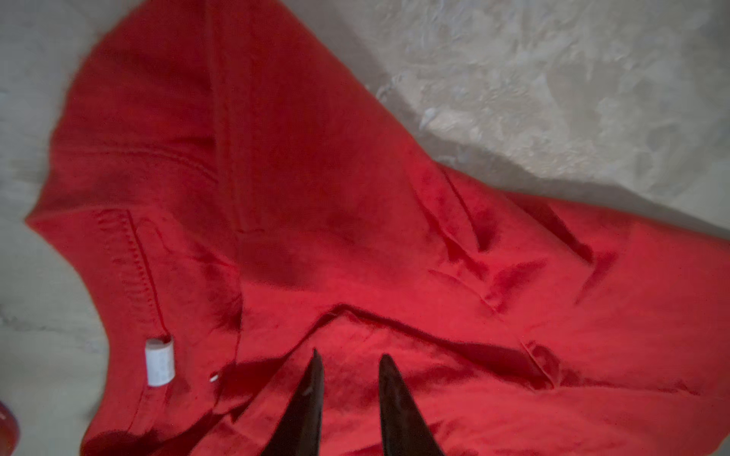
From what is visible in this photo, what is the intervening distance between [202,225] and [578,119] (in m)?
0.164

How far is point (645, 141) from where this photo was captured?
121mm

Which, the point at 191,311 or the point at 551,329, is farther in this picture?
the point at 551,329

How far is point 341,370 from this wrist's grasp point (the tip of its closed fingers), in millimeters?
52

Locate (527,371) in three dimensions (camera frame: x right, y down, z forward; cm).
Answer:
(10.9, 8.8, 15.9)

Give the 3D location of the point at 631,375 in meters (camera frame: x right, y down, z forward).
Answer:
(0.218, 0.113, 0.200)

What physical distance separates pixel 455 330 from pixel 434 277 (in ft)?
0.152

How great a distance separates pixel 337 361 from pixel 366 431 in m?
0.048

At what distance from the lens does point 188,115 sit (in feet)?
0.287

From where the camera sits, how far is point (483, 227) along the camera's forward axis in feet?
0.357

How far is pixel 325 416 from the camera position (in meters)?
0.141

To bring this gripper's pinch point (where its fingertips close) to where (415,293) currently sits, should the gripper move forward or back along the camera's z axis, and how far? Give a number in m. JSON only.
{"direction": "forward", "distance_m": 0.029}

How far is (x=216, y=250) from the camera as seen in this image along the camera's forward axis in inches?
4.10

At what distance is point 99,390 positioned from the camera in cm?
13.7

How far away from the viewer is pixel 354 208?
95 millimetres

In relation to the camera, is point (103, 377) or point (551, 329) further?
point (551, 329)

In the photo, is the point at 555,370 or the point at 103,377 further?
the point at 555,370

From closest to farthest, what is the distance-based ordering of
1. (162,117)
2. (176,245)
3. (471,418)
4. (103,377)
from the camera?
(162,117)
(176,245)
(103,377)
(471,418)

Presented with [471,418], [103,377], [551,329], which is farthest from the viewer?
[471,418]

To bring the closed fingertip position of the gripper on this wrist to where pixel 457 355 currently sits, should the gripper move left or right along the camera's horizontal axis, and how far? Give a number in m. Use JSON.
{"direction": "right", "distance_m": 0.062}

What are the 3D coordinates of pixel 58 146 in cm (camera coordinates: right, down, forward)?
(-9.6, -2.3, 8.3)

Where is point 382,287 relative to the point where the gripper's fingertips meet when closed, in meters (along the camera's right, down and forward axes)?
(0.014, -0.022, 0.024)

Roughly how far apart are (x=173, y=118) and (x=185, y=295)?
72mm

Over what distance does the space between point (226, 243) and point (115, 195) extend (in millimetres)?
39

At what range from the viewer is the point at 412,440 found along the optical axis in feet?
0.201

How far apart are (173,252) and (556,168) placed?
0.175m

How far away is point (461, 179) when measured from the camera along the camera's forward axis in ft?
0.341
